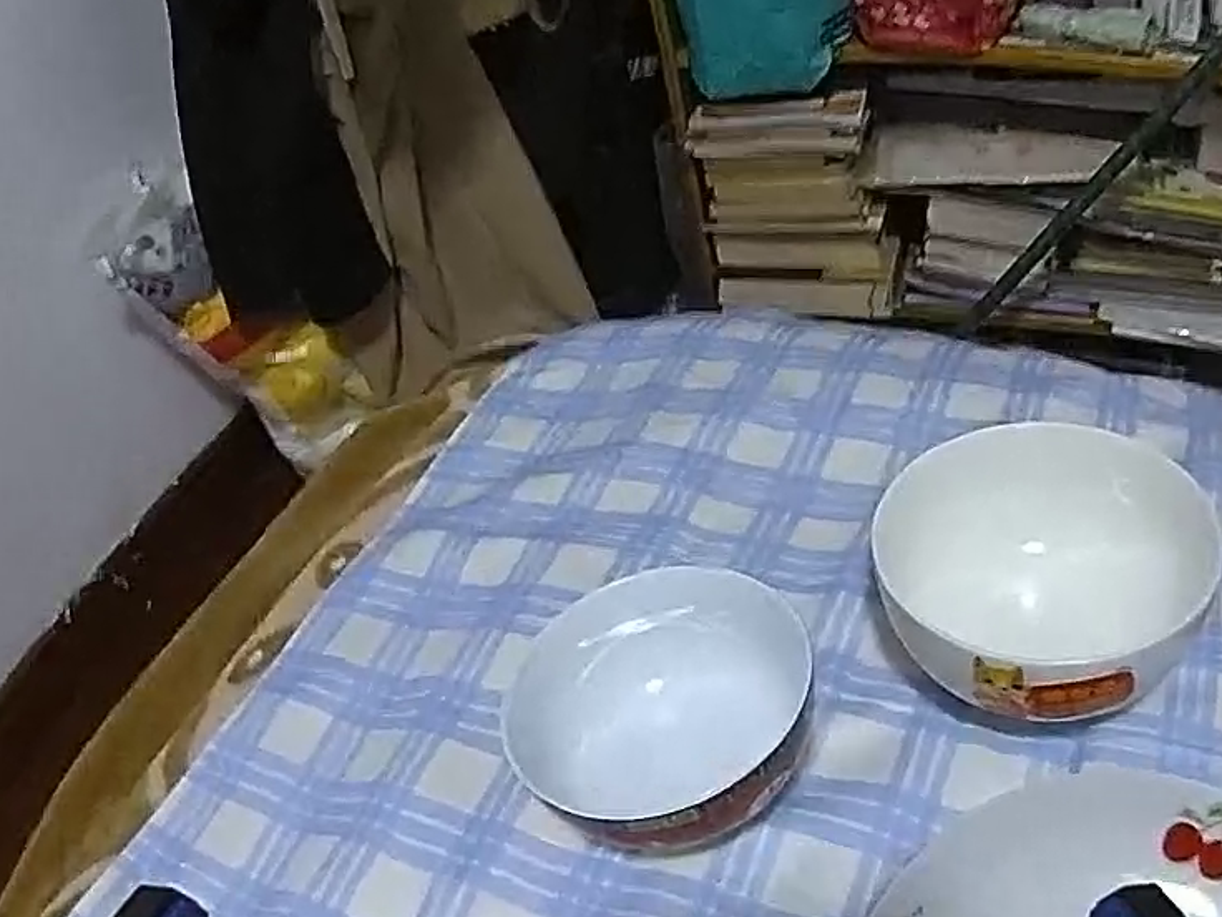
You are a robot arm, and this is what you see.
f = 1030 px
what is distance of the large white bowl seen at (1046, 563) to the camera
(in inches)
I'd say 15.9 in.

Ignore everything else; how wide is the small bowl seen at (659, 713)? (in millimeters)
Just about 109 mm.

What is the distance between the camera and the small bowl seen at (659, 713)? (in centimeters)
About 39.9 cm from the camera.

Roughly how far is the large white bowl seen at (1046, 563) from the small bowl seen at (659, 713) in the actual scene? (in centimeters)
Somewhere around 17.2 cm.

